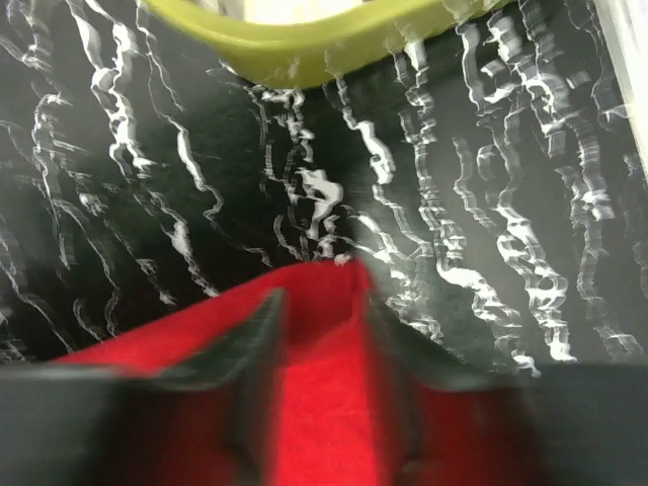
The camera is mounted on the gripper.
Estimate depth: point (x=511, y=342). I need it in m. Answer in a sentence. Point (x=511, y=342) has a depth from the camera of 0.349 meters.
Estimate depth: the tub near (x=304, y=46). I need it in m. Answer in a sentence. The tub near (x=304, y=46) has a depth from the camera of 0.161 meters.
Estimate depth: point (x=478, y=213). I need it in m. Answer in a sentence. Point (x=478, y=213) has a depth from the camera of 0.330 meters.
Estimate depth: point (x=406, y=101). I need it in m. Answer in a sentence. Point (x=406, y=101) has a depth from the camera of 0.315 meters.
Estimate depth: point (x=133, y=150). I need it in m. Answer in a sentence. Point (x=133, y=150) has a depth from the camera of 0.319 meters.
